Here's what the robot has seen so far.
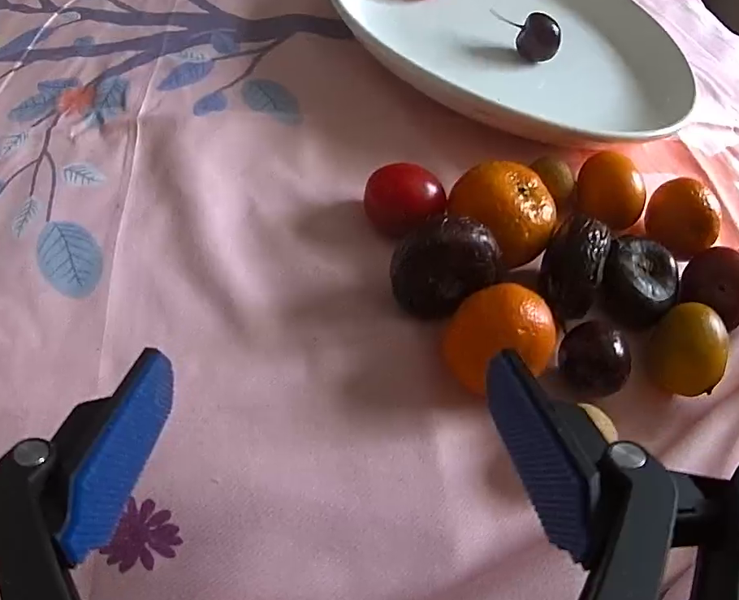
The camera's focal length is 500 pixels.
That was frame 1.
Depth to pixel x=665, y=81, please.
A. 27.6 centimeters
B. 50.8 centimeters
A.
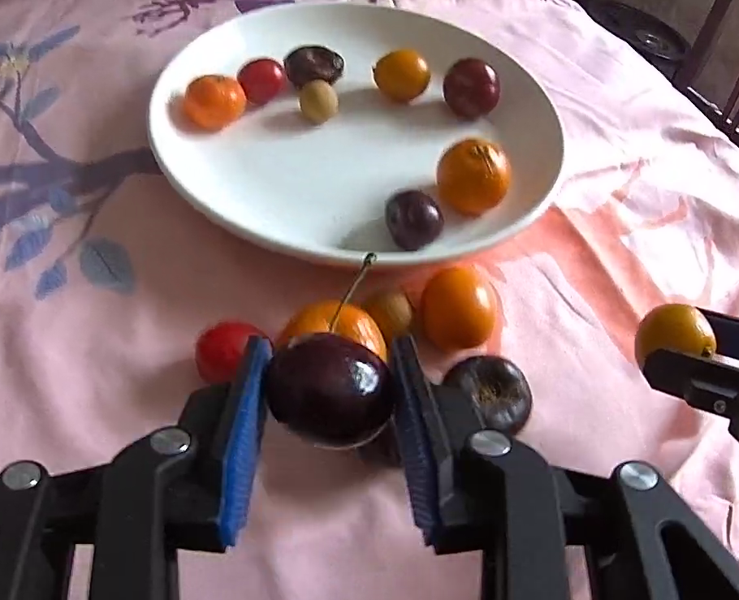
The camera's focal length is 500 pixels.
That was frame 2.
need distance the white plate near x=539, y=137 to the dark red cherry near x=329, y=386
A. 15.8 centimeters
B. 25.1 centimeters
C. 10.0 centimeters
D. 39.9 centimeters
B.
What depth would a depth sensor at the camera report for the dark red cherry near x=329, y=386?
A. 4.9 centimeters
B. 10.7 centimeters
B.
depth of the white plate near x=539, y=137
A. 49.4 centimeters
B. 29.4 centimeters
B.
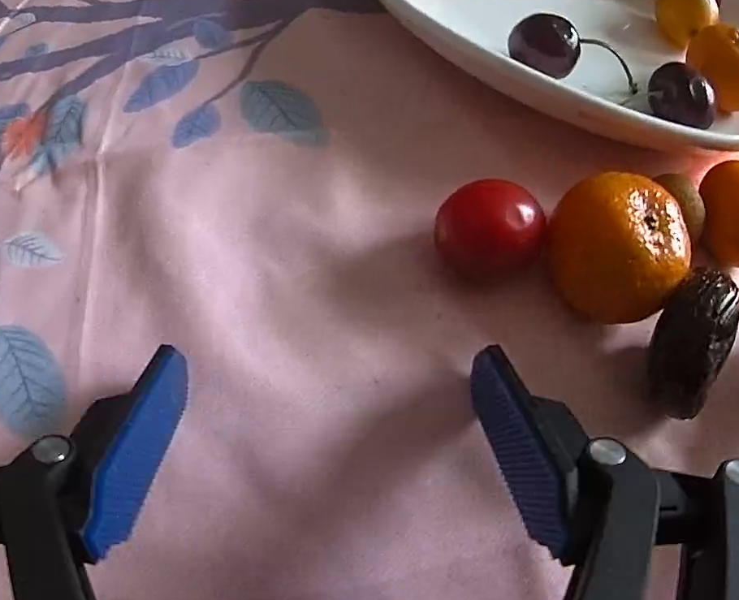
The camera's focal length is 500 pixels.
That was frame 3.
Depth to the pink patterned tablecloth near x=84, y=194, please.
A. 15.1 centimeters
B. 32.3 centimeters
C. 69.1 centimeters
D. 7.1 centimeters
A.
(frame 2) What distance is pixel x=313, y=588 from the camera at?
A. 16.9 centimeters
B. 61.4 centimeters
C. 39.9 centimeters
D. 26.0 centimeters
A.
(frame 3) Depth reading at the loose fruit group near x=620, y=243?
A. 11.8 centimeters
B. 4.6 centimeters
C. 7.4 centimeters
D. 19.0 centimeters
A.
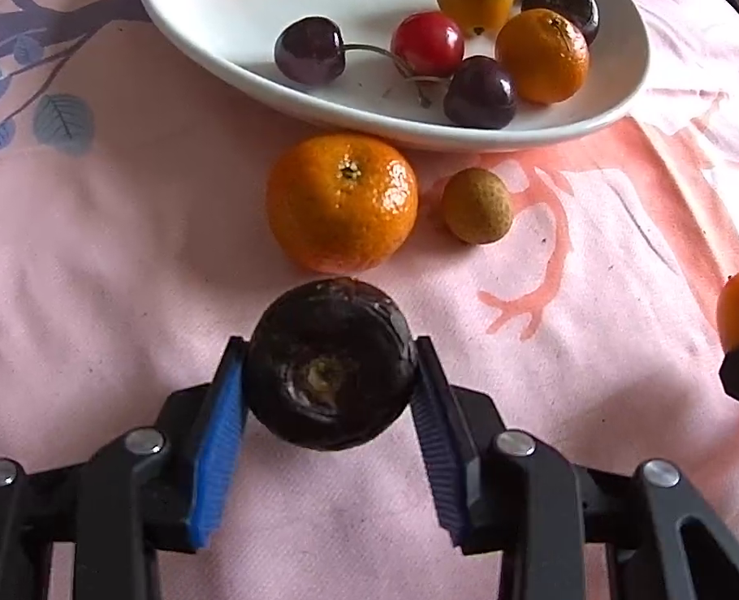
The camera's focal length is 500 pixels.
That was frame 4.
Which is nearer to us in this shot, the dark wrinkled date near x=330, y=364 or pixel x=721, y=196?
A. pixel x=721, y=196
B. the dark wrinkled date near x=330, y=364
B.
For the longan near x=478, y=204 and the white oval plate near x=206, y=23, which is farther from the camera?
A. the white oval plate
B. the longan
A.
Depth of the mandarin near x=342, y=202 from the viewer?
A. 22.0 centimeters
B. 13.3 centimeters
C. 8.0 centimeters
B.
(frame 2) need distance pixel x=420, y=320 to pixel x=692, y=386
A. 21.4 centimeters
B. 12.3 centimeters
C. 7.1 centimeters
B.
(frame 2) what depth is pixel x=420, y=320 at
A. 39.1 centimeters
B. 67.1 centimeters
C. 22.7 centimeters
C.
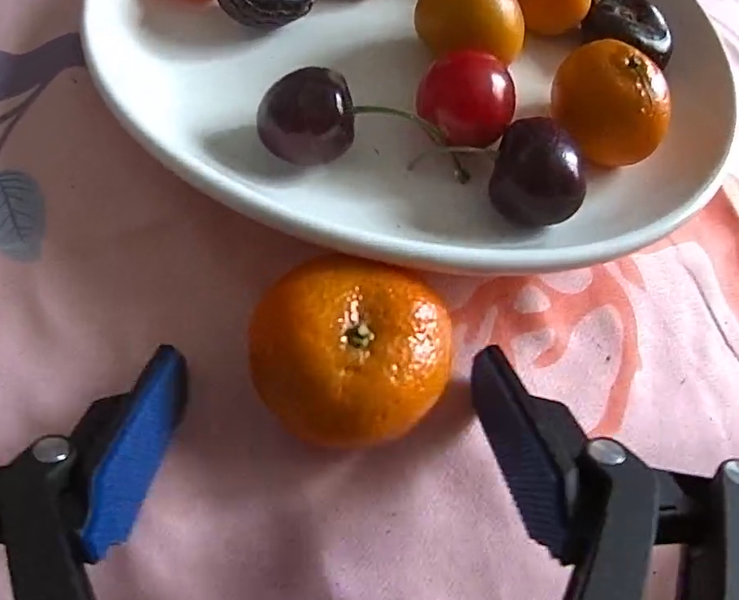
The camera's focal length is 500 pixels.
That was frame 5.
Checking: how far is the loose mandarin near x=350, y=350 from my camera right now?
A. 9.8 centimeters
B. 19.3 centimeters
A.
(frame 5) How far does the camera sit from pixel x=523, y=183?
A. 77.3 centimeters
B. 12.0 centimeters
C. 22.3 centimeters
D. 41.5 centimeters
B.
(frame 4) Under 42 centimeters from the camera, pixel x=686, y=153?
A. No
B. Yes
B.
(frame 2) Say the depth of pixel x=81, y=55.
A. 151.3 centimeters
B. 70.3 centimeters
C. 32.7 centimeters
C.
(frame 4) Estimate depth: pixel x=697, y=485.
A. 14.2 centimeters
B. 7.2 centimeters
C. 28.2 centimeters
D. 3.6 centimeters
A.
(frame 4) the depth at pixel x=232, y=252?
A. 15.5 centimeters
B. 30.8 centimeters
A.
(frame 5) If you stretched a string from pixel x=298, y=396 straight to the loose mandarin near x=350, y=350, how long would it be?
1.4 centimeters
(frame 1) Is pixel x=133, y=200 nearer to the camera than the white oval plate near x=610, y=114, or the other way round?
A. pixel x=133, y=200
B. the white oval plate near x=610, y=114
A.
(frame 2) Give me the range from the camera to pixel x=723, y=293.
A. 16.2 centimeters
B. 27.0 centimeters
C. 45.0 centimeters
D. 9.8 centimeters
B.
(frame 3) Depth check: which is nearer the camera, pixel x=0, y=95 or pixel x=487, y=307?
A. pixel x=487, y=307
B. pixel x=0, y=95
A.
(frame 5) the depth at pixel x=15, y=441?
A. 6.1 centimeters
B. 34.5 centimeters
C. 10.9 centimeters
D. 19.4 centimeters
C.
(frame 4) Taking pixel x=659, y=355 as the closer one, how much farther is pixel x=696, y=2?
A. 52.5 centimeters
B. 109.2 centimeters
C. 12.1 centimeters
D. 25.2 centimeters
C.
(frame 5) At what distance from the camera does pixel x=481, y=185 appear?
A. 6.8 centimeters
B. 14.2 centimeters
B.
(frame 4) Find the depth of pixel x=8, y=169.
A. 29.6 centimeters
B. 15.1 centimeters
B.
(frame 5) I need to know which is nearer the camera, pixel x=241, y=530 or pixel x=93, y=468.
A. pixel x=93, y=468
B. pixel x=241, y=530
A.
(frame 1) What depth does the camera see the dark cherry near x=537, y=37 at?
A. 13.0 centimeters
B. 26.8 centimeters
B.
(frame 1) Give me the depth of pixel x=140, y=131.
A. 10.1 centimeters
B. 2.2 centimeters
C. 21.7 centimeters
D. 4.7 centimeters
C.
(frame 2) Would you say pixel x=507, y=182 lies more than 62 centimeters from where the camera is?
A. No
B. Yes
A.
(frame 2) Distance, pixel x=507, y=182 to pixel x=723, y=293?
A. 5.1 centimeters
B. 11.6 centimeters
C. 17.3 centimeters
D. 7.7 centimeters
C.
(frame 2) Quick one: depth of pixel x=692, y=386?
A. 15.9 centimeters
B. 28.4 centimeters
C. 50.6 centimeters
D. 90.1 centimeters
A.
